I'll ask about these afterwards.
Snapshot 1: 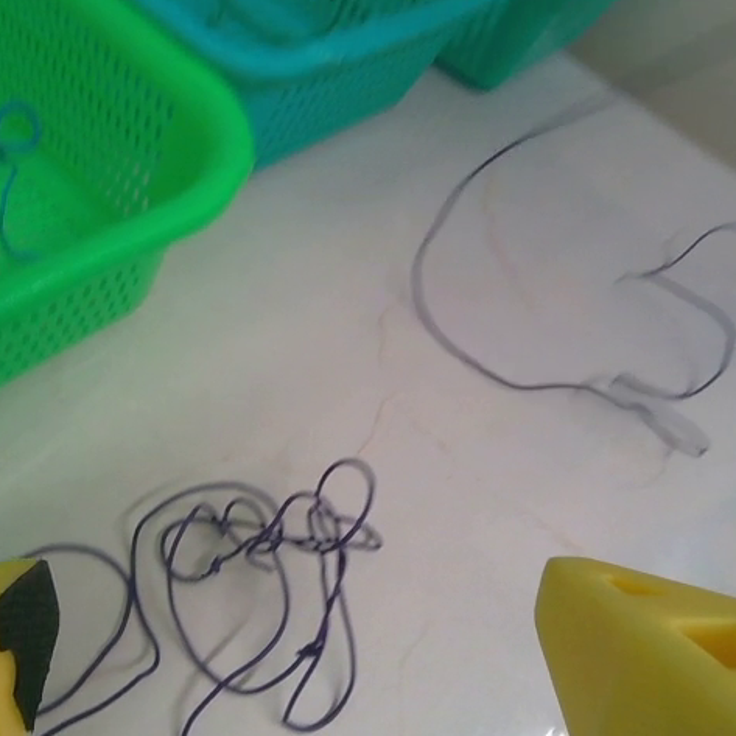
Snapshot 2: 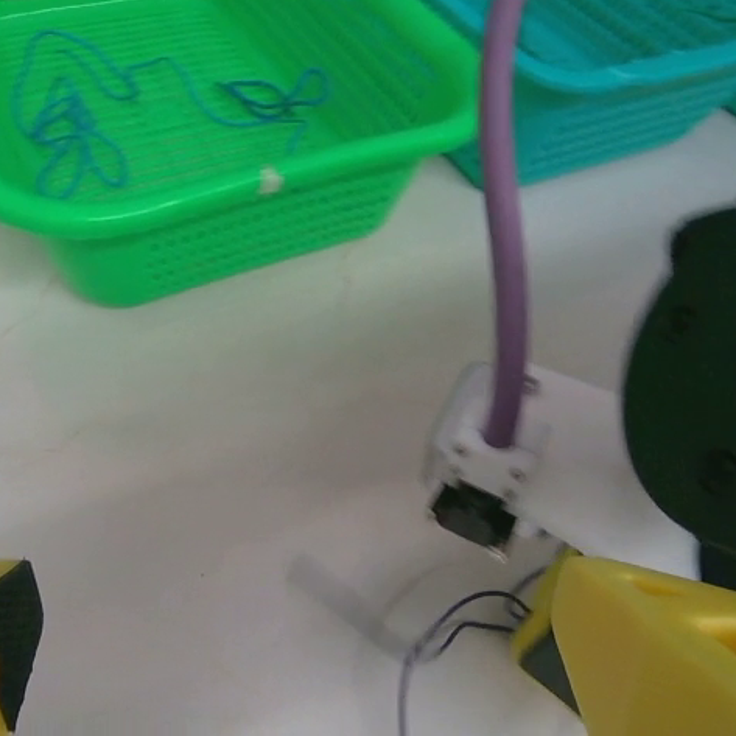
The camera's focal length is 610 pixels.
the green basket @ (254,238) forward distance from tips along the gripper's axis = 23.2 centimeters
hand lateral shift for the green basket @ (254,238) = left 1.9 centimeters
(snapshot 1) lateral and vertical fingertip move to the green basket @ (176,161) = left 5.0 centimeters and up 3.6 centimeters
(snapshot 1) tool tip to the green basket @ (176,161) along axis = 20.7 centimeters
